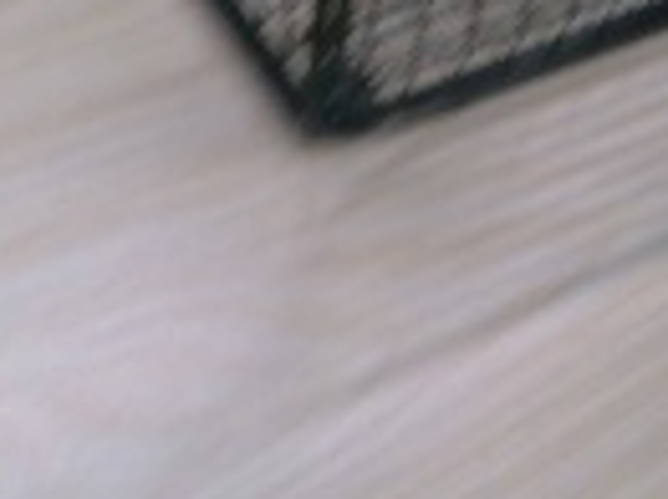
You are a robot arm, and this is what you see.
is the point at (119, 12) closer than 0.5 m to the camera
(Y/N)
Y.
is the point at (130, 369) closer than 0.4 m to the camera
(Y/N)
Y.
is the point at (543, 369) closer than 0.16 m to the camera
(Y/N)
N.
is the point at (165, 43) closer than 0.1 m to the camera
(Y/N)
N.
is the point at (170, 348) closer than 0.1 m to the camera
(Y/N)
N.
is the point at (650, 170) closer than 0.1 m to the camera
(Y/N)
N.
